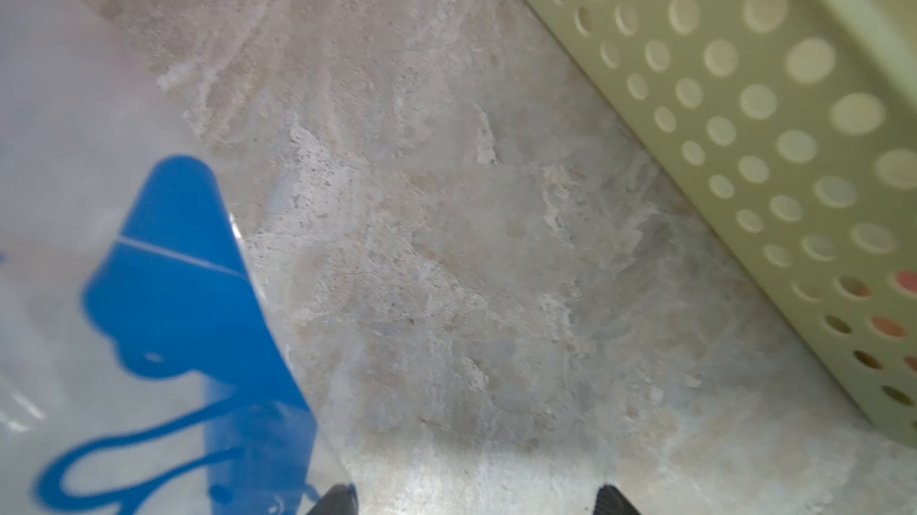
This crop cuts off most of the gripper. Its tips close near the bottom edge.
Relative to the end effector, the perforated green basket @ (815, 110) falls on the right.
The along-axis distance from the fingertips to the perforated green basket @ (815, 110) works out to 3 cm.
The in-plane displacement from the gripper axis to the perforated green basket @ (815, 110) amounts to 8 cm to the right and 9 cm up.
